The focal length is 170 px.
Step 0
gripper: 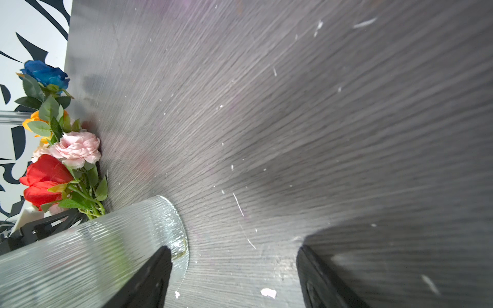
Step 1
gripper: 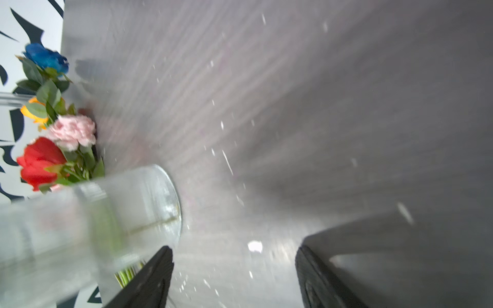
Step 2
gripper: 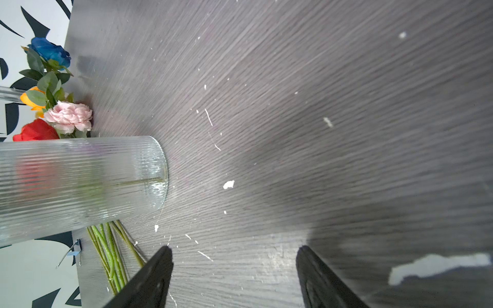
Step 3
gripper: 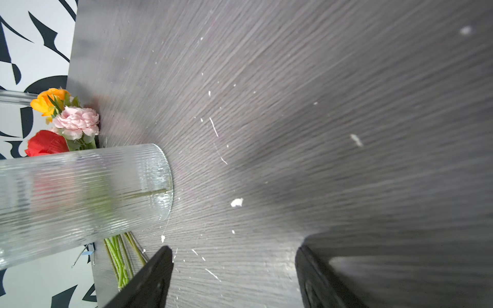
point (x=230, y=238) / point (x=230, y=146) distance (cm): 7
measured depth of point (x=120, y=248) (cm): 30
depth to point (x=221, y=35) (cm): 12
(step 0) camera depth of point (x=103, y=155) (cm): 32
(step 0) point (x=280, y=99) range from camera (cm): 9
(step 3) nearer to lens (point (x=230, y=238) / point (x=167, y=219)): point (x=230, y=238)
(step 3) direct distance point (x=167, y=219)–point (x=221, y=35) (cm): 18
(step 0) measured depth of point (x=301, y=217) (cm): 9
